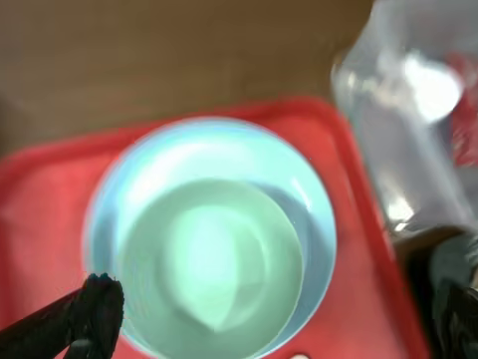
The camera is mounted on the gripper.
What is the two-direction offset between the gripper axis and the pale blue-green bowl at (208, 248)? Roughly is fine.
Go 2 inches to the left and 4 inches down.
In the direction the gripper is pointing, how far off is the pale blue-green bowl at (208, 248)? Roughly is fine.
About 5 inches.
